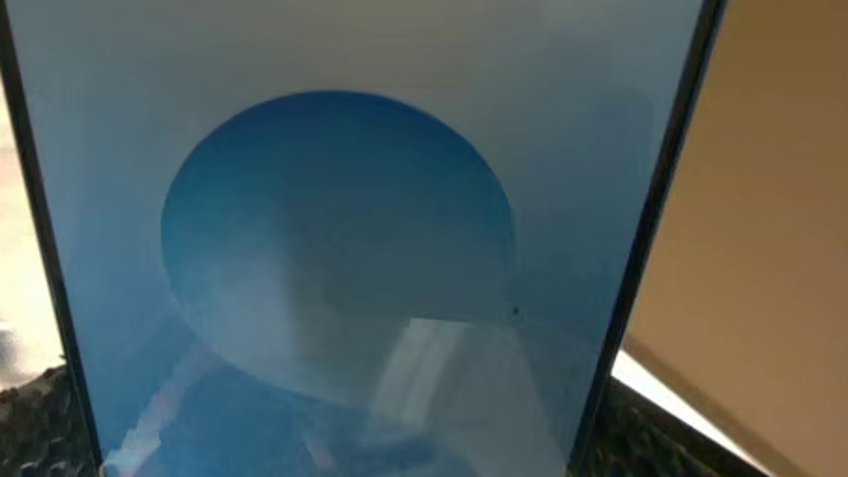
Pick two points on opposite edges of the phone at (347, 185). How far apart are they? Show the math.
True size ≈ 7.8 cm
Edges: (29, 185), (667, 185)
Size in the image = 667 - 29 = 638 px
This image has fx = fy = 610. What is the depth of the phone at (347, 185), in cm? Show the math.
Distance from the camera = focal length · true size / size in the image = 610 · 7.8 / 638 = 7.5 cm
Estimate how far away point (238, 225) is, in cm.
7.6
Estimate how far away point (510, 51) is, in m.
0.068
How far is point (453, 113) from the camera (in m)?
0.071
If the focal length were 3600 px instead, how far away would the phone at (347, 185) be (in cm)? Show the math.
Distance from the camera = focal length · true size / size in the image = 3600 · 7.8 / 638 = 44.0 cm
